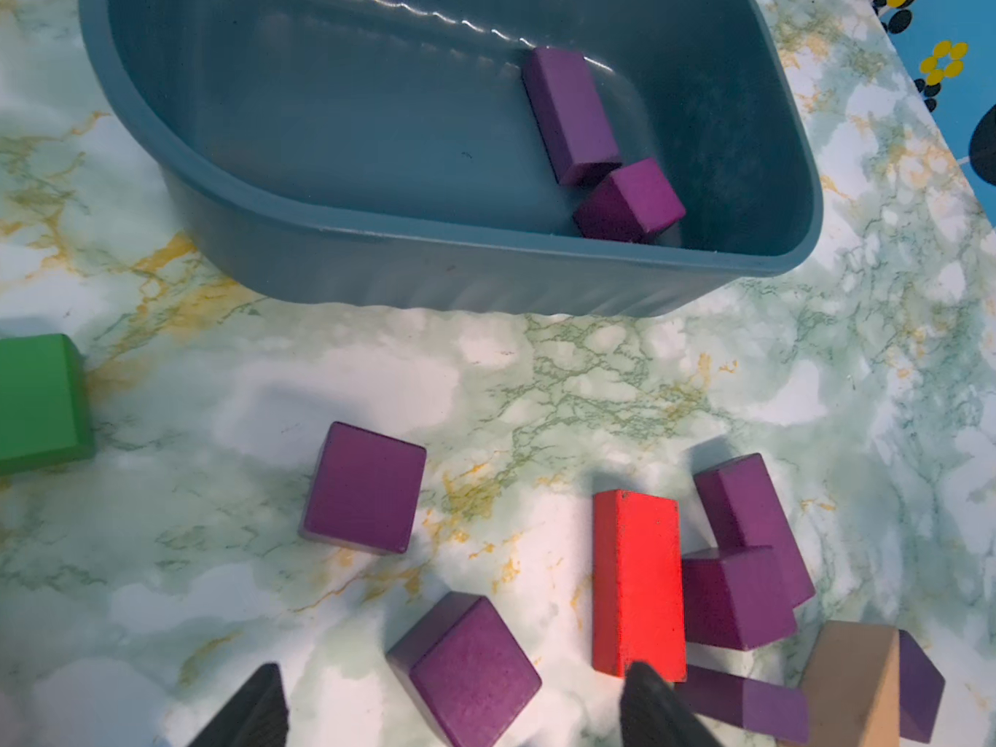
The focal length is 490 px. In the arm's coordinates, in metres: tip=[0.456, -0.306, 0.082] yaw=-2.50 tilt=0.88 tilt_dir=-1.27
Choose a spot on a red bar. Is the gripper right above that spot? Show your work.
Red bar: pixel (637, 583)
Going straight down, the gripper lands at: (366, 652)
Error right in the image: about 0.095 m
Error up in the image: about 0.019 m
Image right, in the arm's axes = (cos(yaw), sin(yaw)) = (cos(-2.50), sin(-2.50)) = (-0.801, -0.598)
Image up, in the arm's axes = (-sin(yaw), cos(yaw)) = (0.598, -0.801)
Move = error right * image right + error up * image up = 0.095 * (-0.801, -0.598) + 0.019 * (0.598, -0.801) = (-0.065, -0.072) m
New position = tip + move = (0.456, -0.306) + (-0.065, -0.072) = (0.391, -0.378) m
Distance to move = sqrt((-0.065)^2 + (-0.072)^2) = 0.097 m
Lined up (within 0.02 m)? 0.097 >= 0.02, so no
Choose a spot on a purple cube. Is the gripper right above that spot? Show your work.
Purple cube: pixel (468, 683)
Going straight down, the gripper lands at: (366, 652)
Error right in the image: about 0.022 m
Error up in the image: about -0.006 m
Image right, in the arm's axes = (cos(yaw), sin(yaw)) = (cos(-2.50), sin(-2.50)) = (-0.801, -0.598)
Image up, in the arm's axes = (-sin(yaw), cos(yaw)) = (0.598, -0.801)
Move = error right * image right + error up * image up = 0.022 * (-0.801, -0.598) + (-0.006) * (0.598, -0.801) = (-0.021, -0.008) m
New position = tip + move = (0.456, -0.306) + (-0.021, -0.008) = (0.435, -0.314) m
Distance to move = sqrt((-0.021)^2 + (-0.008)^2) = 0.022 m
Lined up (within 0.02 m)? 0.022 >= 0.02, so no
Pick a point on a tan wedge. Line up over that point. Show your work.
Tan wedge: pixel (857, 728)
Going straight down, the gripper lands at: (366, 652)
Error right in the image: about 0.178 m
Error up in the image: about -0.028 m
Image right, in the arm's axes = (cos(yaw), sin(yaw)) = (cos(-2.50), sin(-2.50)) = (-0.801, -0.598)
Image up, in the arm's axes = (-sin(yaw), cos(yaw)) = (0.598, -0.801)
Move = error right * image right + error up * image up = 0.178 * (-0.801, -0.598) + (-0.028) * (0.598, -0.801) = (-0.159, -0.084) m
New position = tip + move = (0.456, -0.306) + (-0.159, -0.084) = (0.297, -0.390) m
Distance to move = sqrt((-0.159)^2 + (-0.084)^2) = 0.180 m
Lined up to begin with (within 0.02 m)? 0.180 >= 0.02, so no
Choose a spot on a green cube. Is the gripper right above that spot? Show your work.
Green cube: pixel (6, 404)
Going straight down, the gripper lands at: (366, 652)
Error right in the image: about -0.100 m
Error up in the image: about 0.058 m
Image right, in the arm's axes = (cos(yaw), sin(yaw)) = (cos(-2.50), sin(-2.50)) = (-0.801, -0.598)
Image up, in the arm's axes = (-sin(yaw), cos(yaw)) = (0.598, -0.801)
Move = error right * image right + error up * image up = -0.100 * (-0.801, -0.598) + 0.058 * (0.598, -0.801) = (0.115, 0.013) m
New position = tip + move = (0.456, -0.306) + (0.115, 0.013) = (0.571, -0.293) m
Distance to move = sqrt(0.115^2 + 0.013^2) = 0.116 m
Lined up (within 0.02 m)? 0.116 >= 0.02, so no
